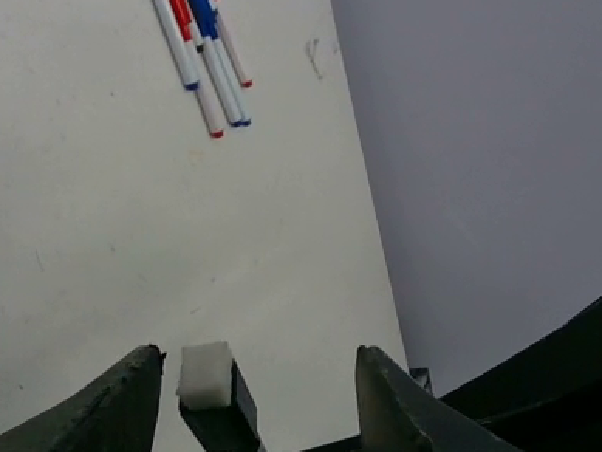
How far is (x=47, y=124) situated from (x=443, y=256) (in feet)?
1.908

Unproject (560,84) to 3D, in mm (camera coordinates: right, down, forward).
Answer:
(293, -159, 684)

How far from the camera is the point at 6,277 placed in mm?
279

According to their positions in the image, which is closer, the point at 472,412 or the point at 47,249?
the point at 472,412

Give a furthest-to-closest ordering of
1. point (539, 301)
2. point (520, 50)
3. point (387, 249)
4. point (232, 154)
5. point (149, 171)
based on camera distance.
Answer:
point (387, 249) > point (539, 301) > point (520, 50) > point (232, 154) > point (149, 171)

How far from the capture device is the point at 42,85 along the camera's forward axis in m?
0.315

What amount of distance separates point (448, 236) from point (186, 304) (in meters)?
0.469

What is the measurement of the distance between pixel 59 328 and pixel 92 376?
0.033 metres

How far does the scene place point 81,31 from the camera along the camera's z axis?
345 millimetres

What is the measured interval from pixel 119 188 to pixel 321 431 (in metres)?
0.312

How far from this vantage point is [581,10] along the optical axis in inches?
25.87

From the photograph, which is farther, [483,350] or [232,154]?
[483,350]

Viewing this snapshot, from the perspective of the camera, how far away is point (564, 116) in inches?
27.22

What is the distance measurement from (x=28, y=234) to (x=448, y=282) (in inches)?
23.89

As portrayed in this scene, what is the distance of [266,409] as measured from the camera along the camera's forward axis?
46.9 centimetres

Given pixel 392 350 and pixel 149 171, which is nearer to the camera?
pixel 149 171

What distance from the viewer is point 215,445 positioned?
14.5cm

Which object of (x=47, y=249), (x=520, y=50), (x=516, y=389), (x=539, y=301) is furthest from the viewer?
(x=539, y=301)

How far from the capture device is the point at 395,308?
2.589 feet

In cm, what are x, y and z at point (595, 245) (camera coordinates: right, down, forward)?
(34.9, 2.3, 71.4)

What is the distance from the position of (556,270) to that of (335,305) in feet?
1.010

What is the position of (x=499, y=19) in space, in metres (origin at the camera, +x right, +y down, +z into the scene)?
(0.225, -0.234, 0.693)

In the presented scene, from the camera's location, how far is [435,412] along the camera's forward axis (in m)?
0.098
